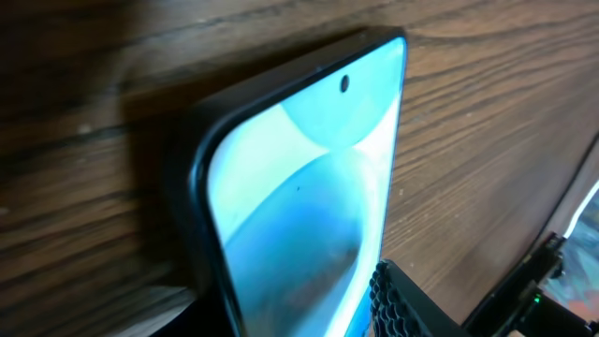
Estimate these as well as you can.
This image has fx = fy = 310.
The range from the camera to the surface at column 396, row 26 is 8.7 centimeters.
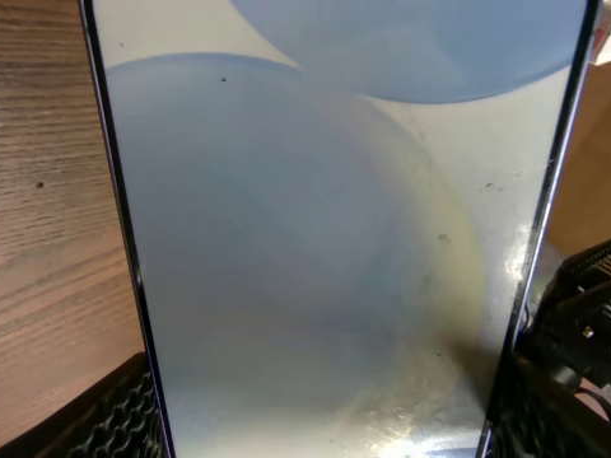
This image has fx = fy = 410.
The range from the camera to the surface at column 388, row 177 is 7.0 centimeters.
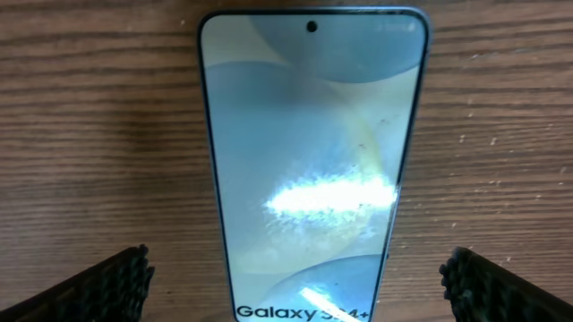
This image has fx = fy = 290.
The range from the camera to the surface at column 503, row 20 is 9.6 centimeters.
